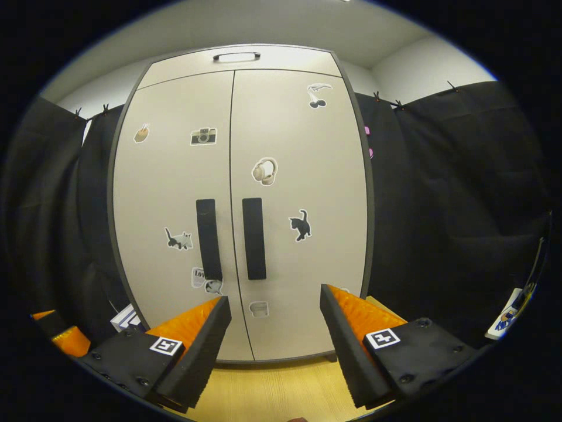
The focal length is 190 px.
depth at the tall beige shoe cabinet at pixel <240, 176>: 31 centimeters.
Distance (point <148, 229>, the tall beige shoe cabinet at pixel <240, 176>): 21 centimeters.
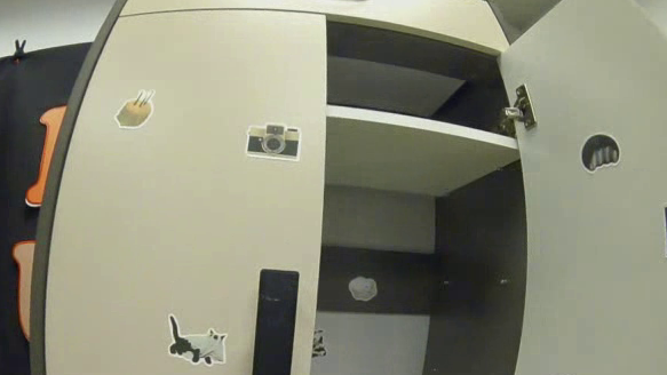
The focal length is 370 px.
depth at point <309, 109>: 36 centimeters.
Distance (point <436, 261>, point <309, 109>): 42 centimeters.
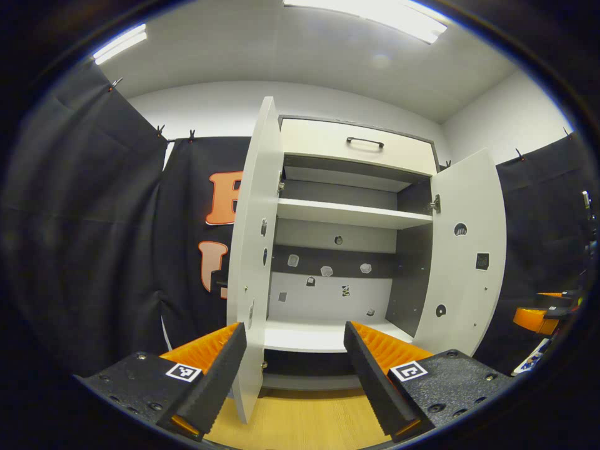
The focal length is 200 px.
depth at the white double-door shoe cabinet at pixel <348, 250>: 45 centimeters.
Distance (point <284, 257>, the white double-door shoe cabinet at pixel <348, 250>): 15 centimeters.
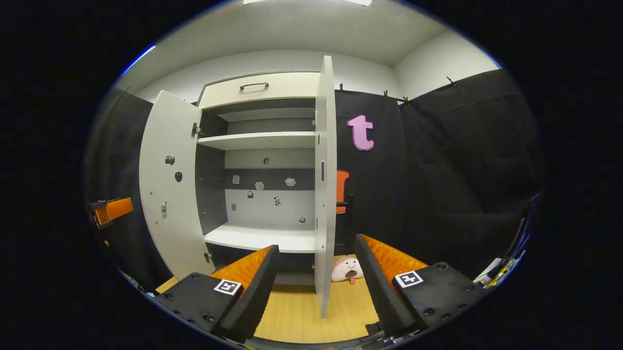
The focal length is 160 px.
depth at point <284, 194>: 48 centimeters.
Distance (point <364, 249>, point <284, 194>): 40 centimeters.
